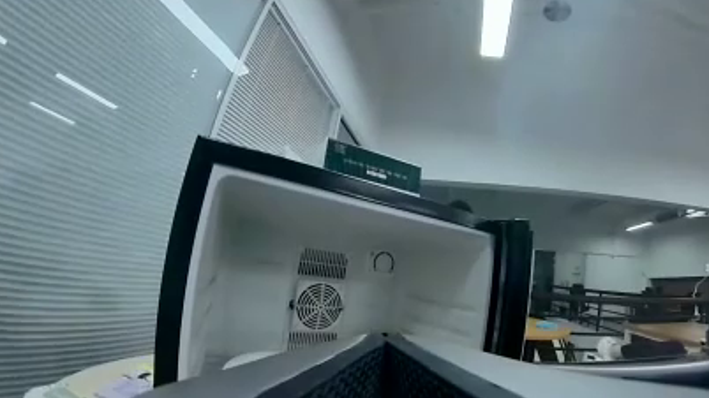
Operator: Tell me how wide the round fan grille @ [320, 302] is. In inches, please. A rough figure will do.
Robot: about 3 in
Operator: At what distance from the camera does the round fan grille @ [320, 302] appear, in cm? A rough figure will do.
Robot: about 44 cm
